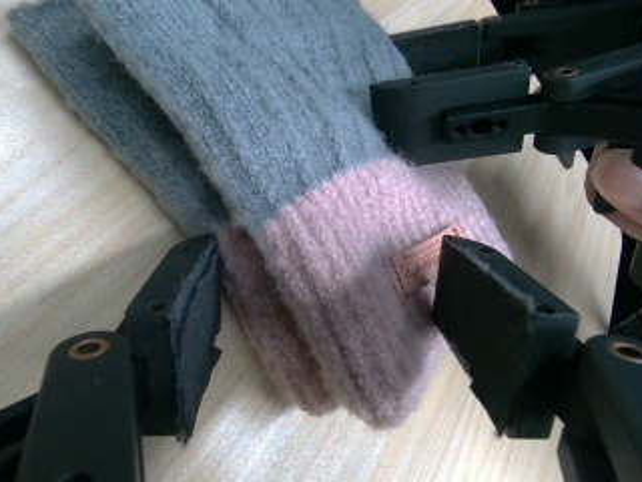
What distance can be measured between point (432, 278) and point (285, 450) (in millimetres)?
60

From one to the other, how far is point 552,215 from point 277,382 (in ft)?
0.658

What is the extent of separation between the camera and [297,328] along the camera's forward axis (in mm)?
108

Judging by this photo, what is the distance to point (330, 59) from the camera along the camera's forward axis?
0.427 ft

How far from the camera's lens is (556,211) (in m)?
0.253

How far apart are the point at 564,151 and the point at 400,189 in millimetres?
43

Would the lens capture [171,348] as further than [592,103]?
No

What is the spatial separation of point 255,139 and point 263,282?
0.035m

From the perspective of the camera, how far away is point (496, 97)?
0.116 m

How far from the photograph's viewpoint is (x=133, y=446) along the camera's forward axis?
45mm

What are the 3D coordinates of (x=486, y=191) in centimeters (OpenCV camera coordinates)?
(7.7, -2.3, 20.9)

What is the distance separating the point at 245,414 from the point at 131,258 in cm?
4.7

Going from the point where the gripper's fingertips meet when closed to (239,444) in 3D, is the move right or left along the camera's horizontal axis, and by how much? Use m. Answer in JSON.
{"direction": "left", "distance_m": 0.021}

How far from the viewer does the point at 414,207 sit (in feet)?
0.408

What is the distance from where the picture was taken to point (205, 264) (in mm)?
82

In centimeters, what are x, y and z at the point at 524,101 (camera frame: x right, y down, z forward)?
(5.2, -3.6, 11.5)

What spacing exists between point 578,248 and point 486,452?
15.0cm

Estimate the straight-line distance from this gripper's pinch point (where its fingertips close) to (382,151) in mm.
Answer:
37

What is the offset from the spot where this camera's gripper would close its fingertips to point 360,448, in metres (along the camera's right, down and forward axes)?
(0.009, 0.052, 0.012)

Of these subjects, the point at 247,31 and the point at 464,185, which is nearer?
the point at 247,31

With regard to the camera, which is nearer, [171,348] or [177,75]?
[171,348]

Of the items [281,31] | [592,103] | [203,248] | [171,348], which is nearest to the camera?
[171,348]

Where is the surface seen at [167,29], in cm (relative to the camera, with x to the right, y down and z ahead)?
(-3.9, -5.4, 10.8)

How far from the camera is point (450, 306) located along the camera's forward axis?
0.096m

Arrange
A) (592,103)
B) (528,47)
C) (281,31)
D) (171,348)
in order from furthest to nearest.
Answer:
(528,47)
(281,31)
(592,103)
(171,348)

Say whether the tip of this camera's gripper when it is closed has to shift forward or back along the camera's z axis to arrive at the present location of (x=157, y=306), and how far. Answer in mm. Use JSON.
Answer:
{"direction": "back", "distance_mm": 49}

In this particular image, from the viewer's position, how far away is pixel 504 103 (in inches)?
4.58
